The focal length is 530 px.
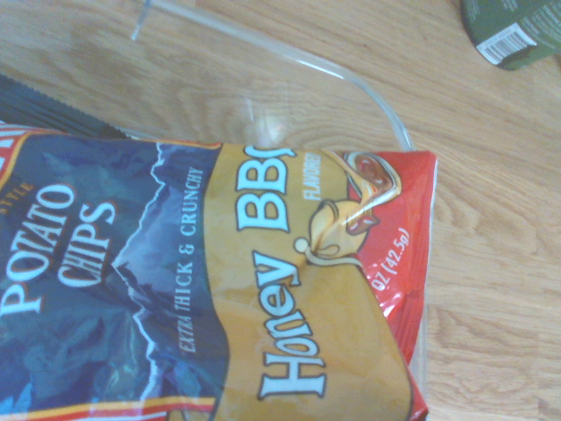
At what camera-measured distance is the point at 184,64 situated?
10.09 inches

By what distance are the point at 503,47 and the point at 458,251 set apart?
0.147 m

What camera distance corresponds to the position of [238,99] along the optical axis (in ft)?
0.874

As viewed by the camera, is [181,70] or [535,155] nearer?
[181,70]

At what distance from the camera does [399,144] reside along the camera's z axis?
1.028 ft

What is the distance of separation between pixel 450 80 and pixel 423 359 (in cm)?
18.0

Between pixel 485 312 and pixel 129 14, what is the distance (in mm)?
251

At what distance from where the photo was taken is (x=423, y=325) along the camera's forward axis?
28.8 centimetres

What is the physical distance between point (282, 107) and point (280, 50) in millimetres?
34

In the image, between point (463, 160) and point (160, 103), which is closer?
point (160, 103)

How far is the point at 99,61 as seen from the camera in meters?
0.236

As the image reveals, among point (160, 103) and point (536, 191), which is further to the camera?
point (536, 191)

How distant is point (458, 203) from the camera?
0.326m

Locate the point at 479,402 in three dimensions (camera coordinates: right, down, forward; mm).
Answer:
(109, 108, 295)

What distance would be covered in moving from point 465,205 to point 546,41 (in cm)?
12.0

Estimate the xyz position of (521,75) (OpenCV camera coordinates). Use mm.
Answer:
(174, -94, 390)

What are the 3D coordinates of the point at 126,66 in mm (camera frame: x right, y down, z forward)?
(-70, -63, 242)

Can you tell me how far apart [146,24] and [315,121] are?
0.319ft

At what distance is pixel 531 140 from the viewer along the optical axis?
37.6 centimetres

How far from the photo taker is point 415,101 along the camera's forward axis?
1.080 ft

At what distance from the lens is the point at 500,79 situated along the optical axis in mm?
376
